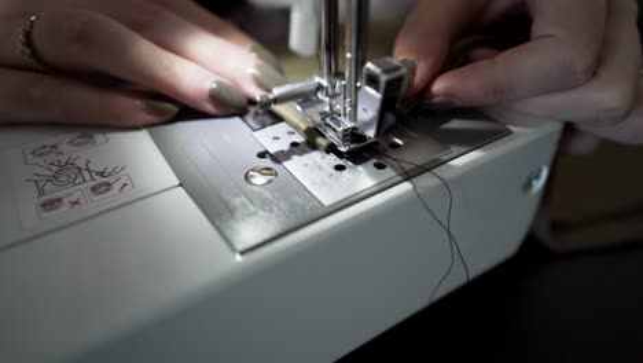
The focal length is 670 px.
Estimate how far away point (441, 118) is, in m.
0.25
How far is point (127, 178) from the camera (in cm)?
22.0
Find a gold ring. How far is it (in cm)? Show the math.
Pixel: (29, 46)
Endpoints: (25, 22), (37, 69)
Apparent size = √((37 - 25)² + (69 - 22)²) = 49 px
Physical size ≈ 1.7 cm
Distance = focal length · physical size / apparent size = 670 · 1.7 / 49 = 23.2 cm
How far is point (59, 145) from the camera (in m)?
0.23
